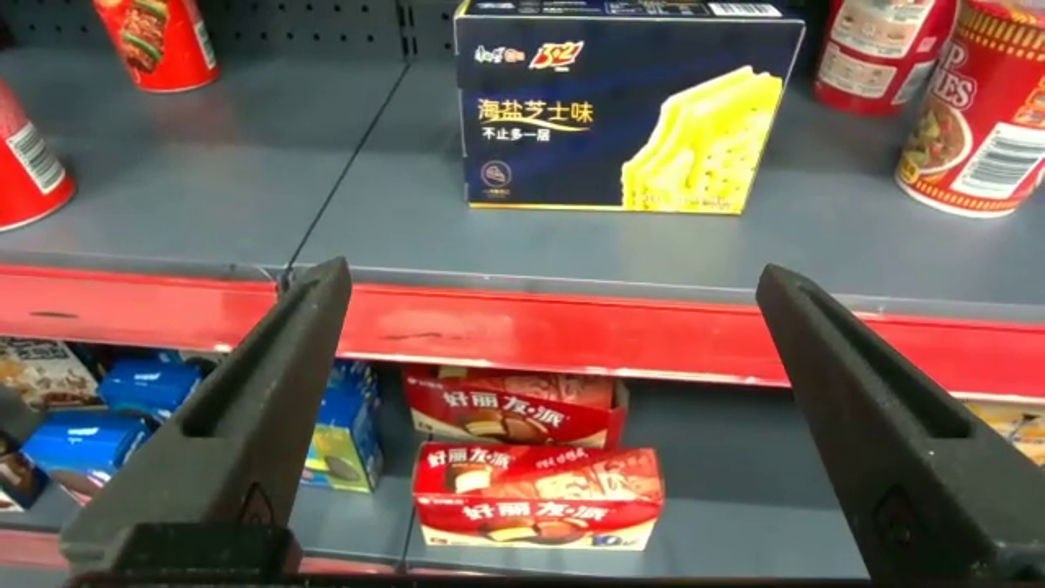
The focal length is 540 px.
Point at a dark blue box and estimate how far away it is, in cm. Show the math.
Position in the image: (629, 106)
Opposite edges: (460, 100), (777, 110)
Size in pixels = sqrt((777 - 460)^2 + (110 - 100)^2) = 317 px
Physical size: about 16.8 cm
Depth = focal length * physical size / size in pixels = 540 * 16.8 / 317 = 28.6 cm
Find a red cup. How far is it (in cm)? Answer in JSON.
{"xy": [980, 106], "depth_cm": 28.5}
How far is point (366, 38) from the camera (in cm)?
47.4
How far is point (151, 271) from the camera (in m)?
0.284
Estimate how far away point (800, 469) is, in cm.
63.4
